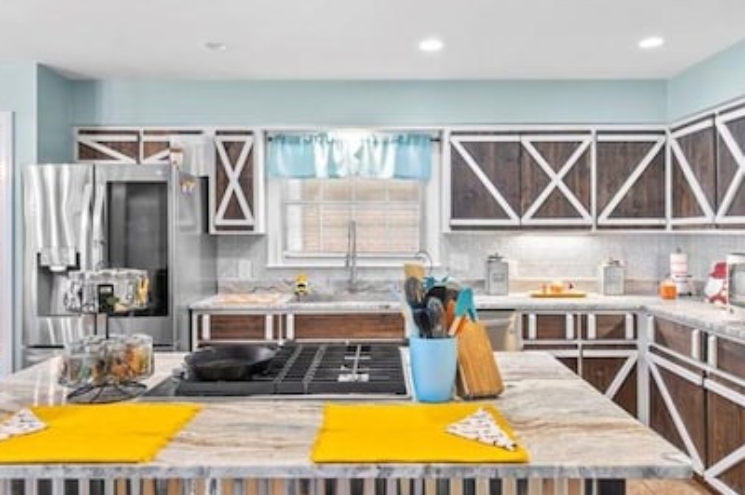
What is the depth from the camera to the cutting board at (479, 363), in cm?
183.2
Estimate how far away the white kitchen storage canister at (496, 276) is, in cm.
464.8
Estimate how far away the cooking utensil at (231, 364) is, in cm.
200.4
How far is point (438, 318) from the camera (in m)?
1.724
